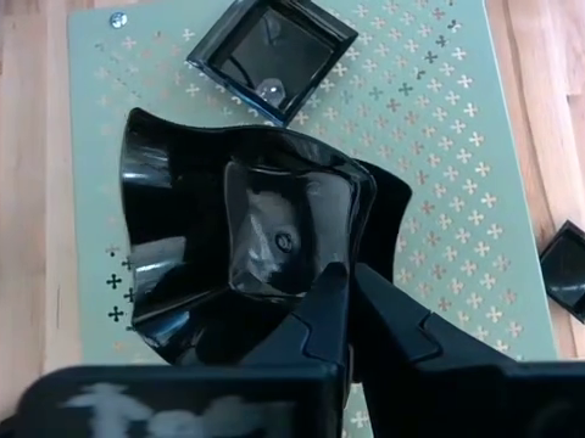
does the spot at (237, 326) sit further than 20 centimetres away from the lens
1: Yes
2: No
2
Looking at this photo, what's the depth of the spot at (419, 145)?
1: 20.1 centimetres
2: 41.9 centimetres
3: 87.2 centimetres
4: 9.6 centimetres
1
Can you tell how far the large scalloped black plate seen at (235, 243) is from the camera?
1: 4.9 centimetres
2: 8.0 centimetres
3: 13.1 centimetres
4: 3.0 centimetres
3
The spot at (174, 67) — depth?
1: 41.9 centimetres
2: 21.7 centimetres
2
